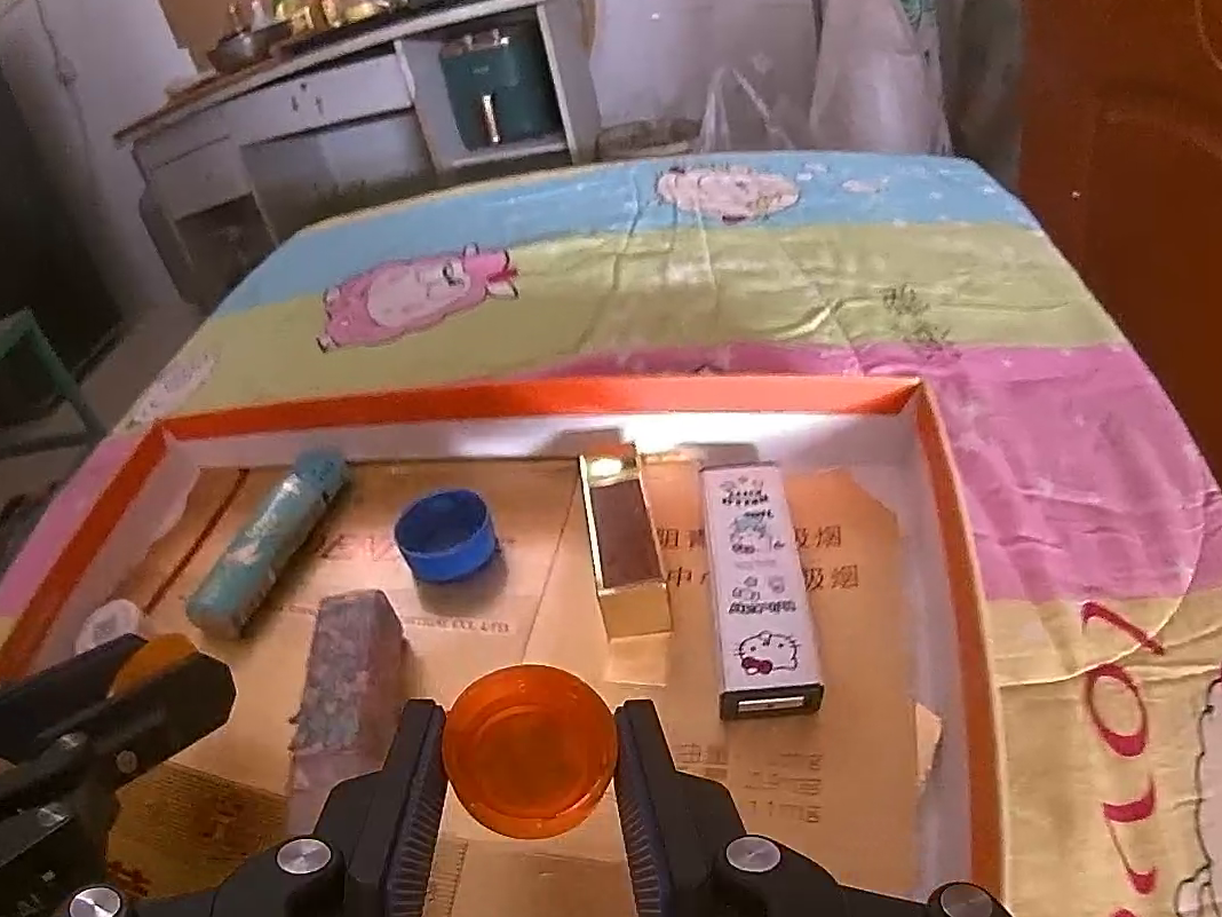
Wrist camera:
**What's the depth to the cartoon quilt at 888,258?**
29.8 cm

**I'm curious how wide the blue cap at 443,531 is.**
2.9 cm

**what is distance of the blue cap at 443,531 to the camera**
21.9 cm

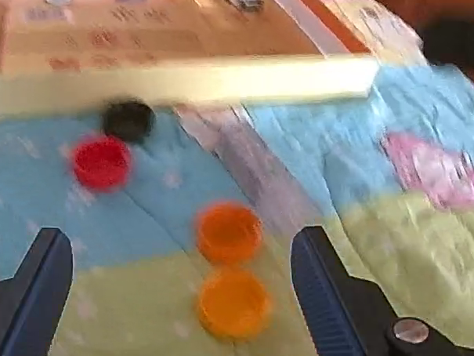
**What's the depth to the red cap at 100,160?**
25.2 cm

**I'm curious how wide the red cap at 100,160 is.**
3.1 cm

